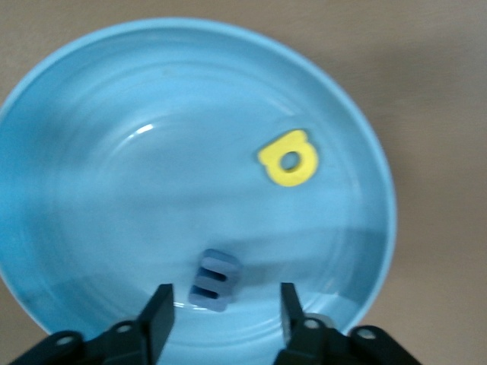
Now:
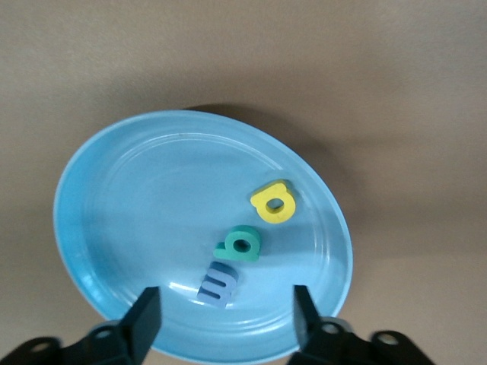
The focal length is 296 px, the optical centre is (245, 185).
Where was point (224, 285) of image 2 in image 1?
[224, 279]
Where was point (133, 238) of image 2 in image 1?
[100, 226]
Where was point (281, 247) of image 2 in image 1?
[296, 221]
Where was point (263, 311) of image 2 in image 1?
[274, 309]
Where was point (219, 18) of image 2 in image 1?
out of view
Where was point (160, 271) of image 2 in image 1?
[138, 269]
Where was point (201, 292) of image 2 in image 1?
[193, 292]
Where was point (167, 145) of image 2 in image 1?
[146, 88]
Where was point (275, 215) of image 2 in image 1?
[290, 175]
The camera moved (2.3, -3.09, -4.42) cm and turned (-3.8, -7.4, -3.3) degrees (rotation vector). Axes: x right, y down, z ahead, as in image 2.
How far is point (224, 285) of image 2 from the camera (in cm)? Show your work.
In image 1: (224, 279)
Lens distortion: small
Corrected for the turn = (224, 279) rotated by (3.8, 7.4, 3.3) degrees = (258, 257)
Parallax in x = 258 - 224 = 34 px
Pixels from centre = 258 - 245 = 13 px
Depth = (focal length · move right - pixels from centre · move ahead) / parallax = (296 · 2.3 - 13 · (-4.42)) / 34 = (680.8 - (-57.46)) / 34 = 738.26 / 34 = 21.7 cm
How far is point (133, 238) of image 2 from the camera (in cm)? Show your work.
In image 1: (100, 226)
Lens distortion: small
Corrected for the turn = (100, 226) rotated by (3.8, 7.4, 3.3) degrees = (144, 198)
Parallax in y = 198 - 238 = -40 px
Pixels from centre = 198 - 185 = 13 px
Depth = (focal length · move down - pixels from centre · move ahead) / parallax = (296 · (-3.09) - 13 · (-4.42)) / (-40) = (-914.64 - (-57.46)) / (-40) = -857.18 / (-40) = 21.4 cm
